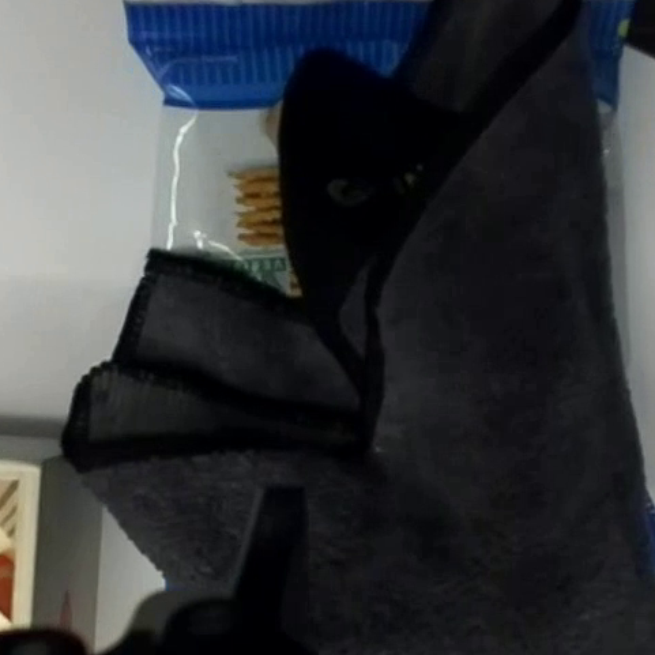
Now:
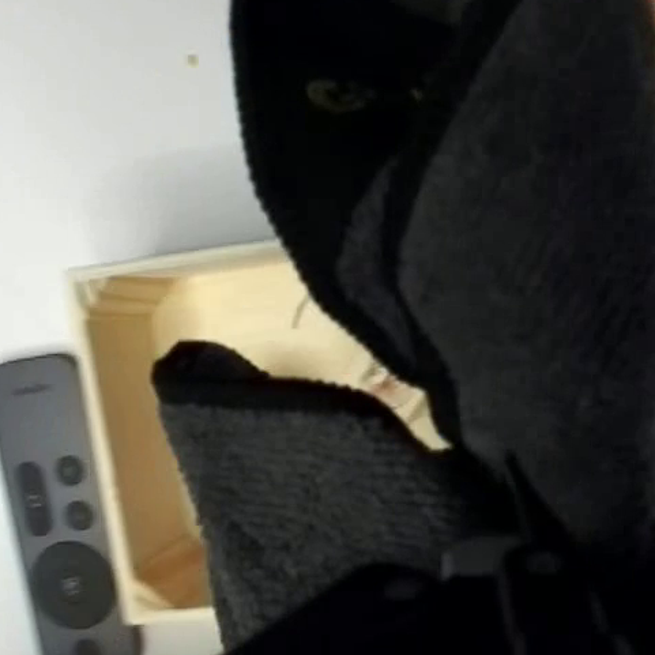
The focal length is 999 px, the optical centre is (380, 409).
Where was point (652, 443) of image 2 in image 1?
moved
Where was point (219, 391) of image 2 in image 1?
moved
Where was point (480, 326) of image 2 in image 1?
moved
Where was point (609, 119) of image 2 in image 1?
moved
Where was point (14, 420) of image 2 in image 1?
out of view
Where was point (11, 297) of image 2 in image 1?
out of view
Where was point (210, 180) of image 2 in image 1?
out of view
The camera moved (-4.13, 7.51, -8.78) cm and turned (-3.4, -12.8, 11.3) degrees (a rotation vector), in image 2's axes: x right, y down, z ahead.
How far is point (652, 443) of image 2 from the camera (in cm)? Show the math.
Same point in image 1: it moved, so can't triangulate
Depth by eye ≈ 13.4 cm
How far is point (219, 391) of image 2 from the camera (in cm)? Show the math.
Same point in image 1: it moved, so can't triangulate
Depth by eye ≈ 16.3 cm
